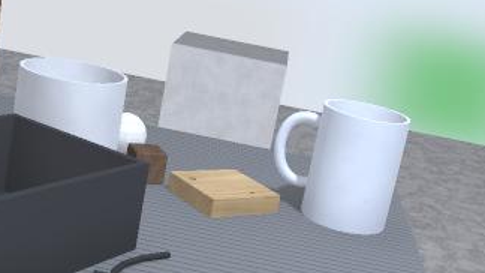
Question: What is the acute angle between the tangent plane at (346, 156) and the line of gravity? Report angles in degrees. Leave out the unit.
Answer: 0

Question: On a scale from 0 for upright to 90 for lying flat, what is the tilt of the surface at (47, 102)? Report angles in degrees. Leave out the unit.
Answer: 0

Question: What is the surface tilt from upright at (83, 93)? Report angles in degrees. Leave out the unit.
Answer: 0

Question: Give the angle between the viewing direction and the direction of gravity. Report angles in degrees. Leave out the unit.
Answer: 76

